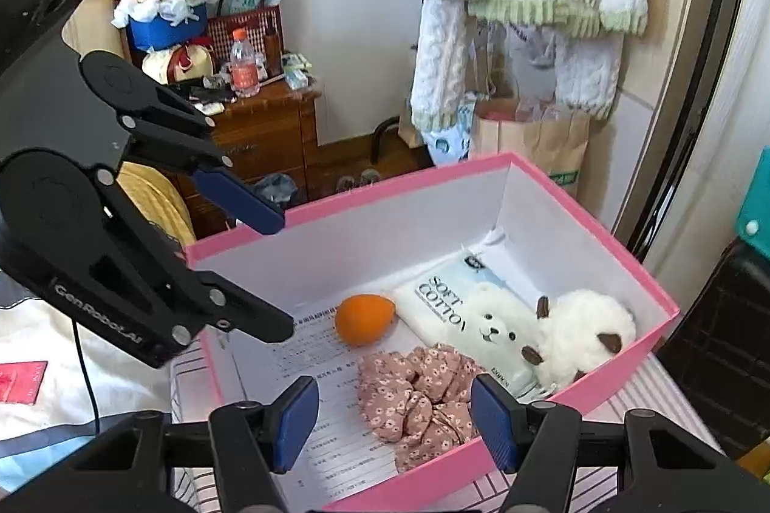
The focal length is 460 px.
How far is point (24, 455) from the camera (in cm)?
47.3
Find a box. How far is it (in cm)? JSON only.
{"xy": [350, 243], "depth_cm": 36.9}
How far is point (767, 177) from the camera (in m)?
0.57
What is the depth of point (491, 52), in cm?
139.3
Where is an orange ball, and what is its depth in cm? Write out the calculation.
Pixel: (364, 317)
Edges: (334, 320), (391, 320)
Size in pixels = 391 - 334 = 57 px
Real size: about 4.6 cm
Depth = focal length * real size / size in pixels = 460 * 4.6 / 57 = 37.1 cm
